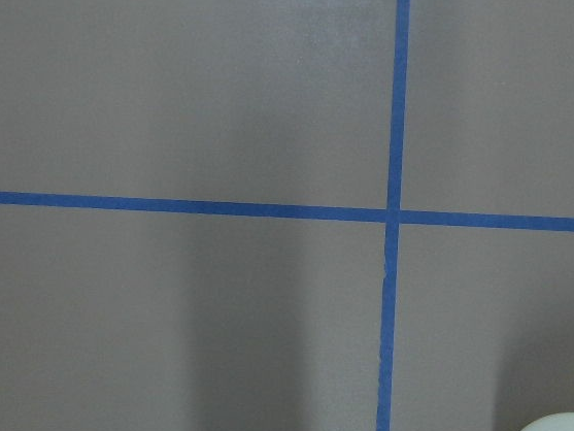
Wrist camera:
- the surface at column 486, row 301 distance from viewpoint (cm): 35.6
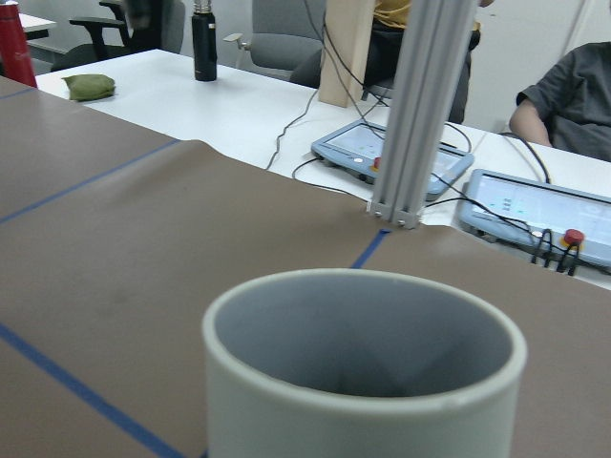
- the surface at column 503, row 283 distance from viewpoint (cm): 50.0
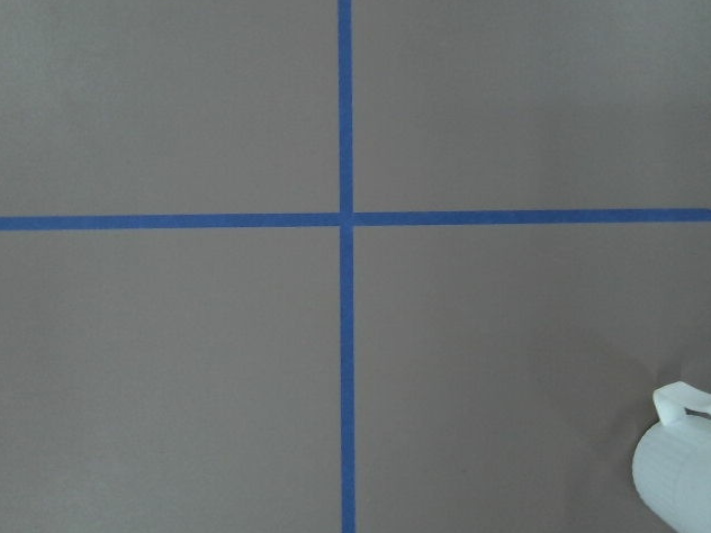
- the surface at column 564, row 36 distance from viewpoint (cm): 38.4
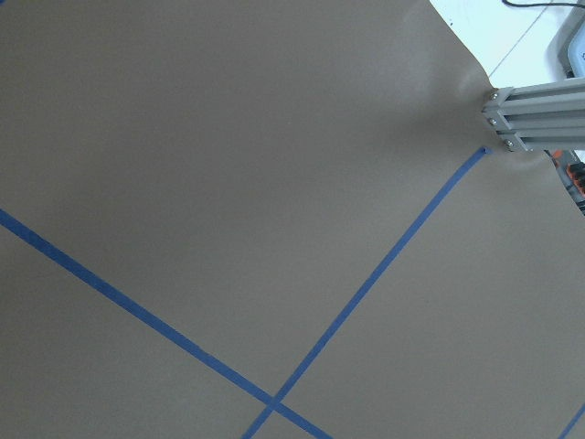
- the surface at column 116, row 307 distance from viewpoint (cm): 36.8
